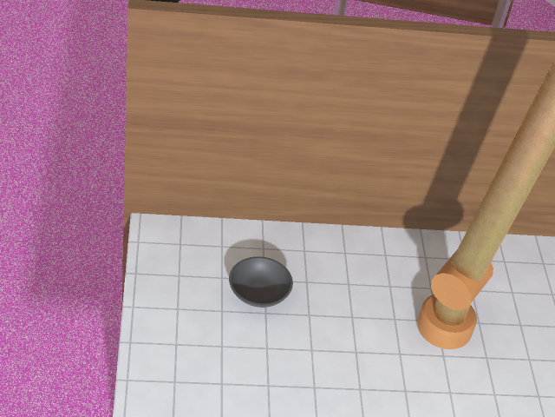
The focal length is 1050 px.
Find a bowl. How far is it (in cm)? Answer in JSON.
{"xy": [260, 281], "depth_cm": 145.9}
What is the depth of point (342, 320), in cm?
143.2
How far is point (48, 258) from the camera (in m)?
2.615
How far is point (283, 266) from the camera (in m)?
1.456
